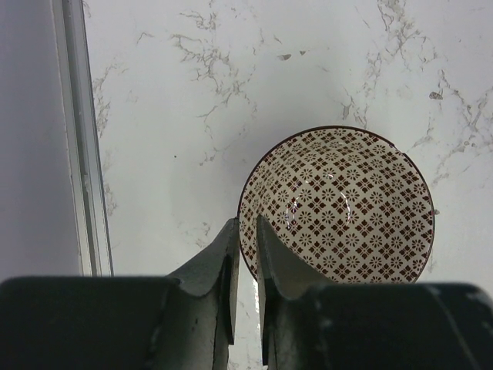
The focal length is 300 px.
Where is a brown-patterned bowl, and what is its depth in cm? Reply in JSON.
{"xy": [344, 198], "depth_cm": 23.4}
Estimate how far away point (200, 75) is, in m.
0.26
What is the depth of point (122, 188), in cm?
26.6
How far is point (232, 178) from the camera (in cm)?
25.8
